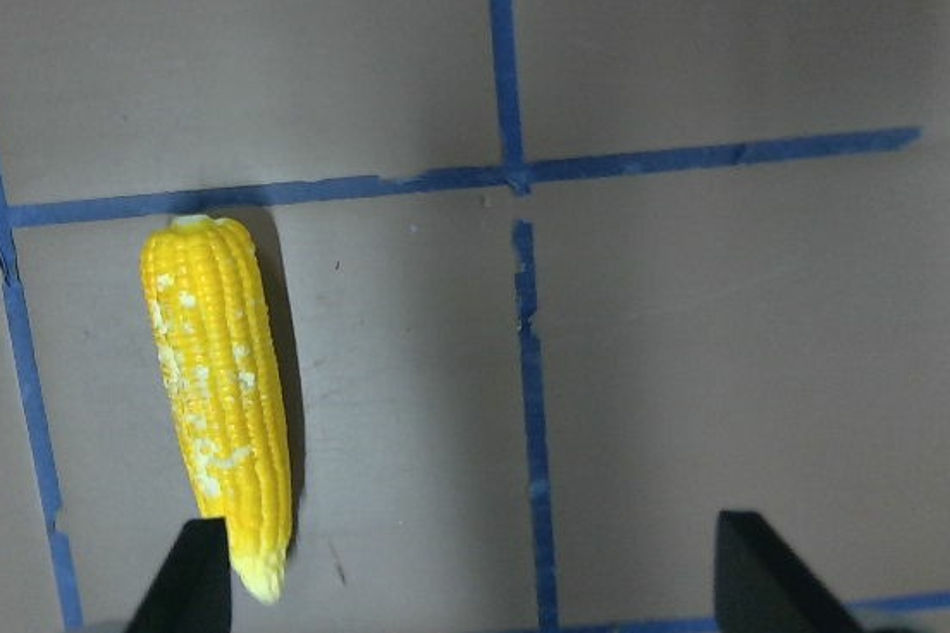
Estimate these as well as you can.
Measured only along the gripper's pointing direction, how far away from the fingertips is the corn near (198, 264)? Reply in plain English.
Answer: About 16.5 cm, forward only.
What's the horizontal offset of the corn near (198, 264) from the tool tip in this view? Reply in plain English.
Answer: Something like 9.6 cm to the left.
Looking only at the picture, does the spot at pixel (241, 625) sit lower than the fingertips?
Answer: Yes.
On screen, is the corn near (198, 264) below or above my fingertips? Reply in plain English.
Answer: The corn near (198, 264) appears above the fingertips in the photo.
